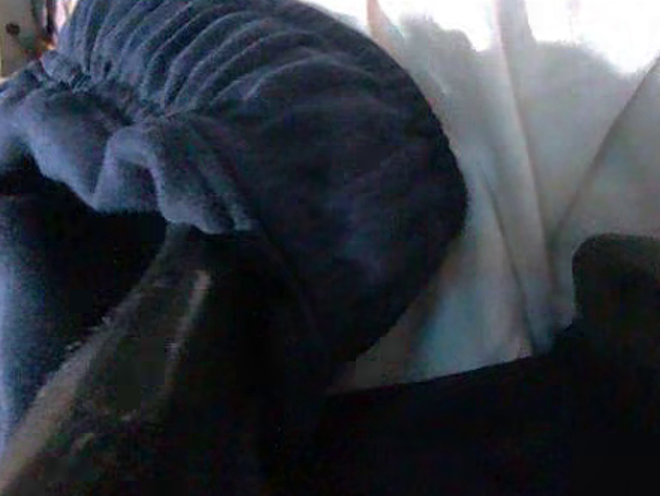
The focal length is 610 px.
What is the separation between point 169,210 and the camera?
0.081 metres

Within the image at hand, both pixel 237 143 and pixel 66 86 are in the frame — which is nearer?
pixel 237 143

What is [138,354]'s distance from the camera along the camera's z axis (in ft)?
0.210

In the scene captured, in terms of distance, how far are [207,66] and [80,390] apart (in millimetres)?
62

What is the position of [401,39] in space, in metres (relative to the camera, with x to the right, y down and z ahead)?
(0.012, -0.036, 0.102)

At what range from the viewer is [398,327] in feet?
0.328

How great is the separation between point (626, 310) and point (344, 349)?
0.134 feet

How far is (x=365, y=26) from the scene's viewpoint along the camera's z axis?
105mm

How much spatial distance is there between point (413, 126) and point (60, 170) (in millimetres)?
60

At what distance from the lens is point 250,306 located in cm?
8.1

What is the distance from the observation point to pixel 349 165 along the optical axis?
0.087 metres

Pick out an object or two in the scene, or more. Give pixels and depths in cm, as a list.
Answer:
- navy waistband (277,144): 8.3 cm

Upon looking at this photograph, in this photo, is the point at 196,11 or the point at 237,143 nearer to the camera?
the point at 237,143

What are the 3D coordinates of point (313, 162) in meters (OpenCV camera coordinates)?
(-0.002, -0.012, 0.084)

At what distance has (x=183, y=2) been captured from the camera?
0.399 feet

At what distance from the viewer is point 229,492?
0.077 m

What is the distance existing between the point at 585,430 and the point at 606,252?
0.028 meters
